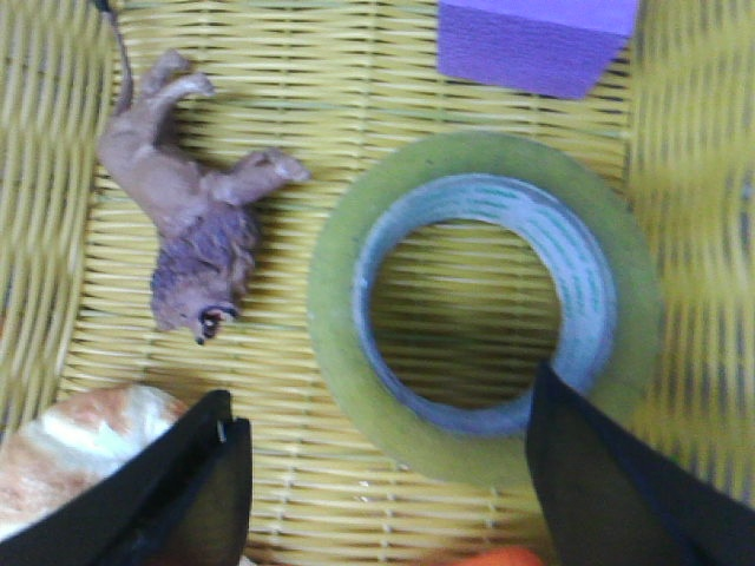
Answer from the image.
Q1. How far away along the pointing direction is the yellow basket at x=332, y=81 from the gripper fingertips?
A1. Approx. 16.4cm

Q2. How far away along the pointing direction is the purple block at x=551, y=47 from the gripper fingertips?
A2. Approx. 11.9cm

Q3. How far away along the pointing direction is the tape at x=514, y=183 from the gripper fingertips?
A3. Approx. 9.2cm

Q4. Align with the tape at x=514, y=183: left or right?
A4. Right

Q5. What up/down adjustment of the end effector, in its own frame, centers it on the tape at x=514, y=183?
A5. Up by 3.0cm

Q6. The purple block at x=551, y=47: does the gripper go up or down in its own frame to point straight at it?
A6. Up

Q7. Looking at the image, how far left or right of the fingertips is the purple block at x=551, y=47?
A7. Right by 5.8cm

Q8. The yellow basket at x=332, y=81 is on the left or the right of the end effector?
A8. Left

